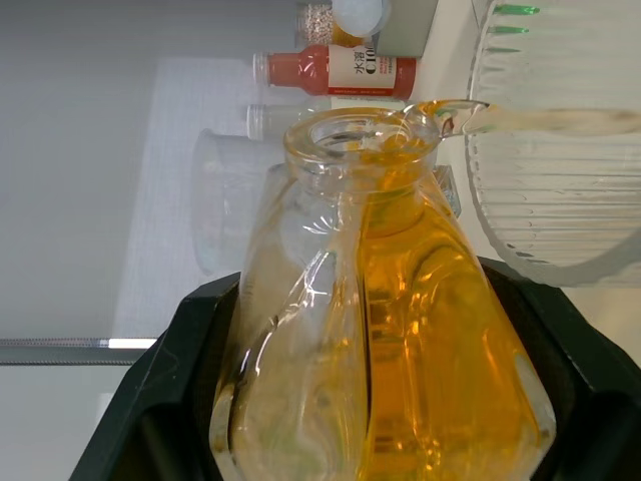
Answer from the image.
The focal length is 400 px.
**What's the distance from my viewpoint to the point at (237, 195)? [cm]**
44.4

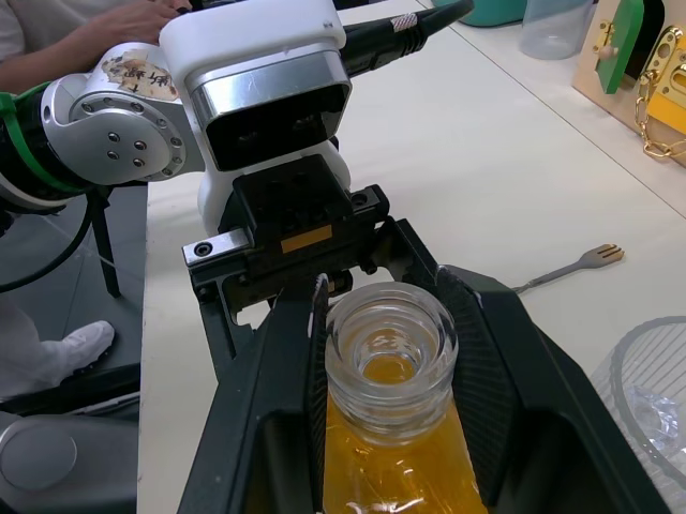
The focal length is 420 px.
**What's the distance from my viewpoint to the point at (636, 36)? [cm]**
33.1

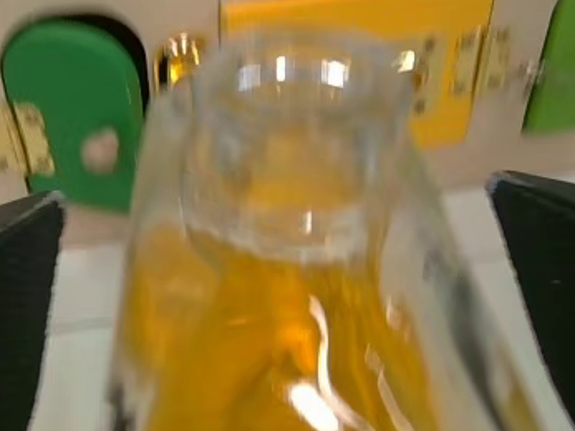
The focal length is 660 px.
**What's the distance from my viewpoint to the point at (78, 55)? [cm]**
19.7

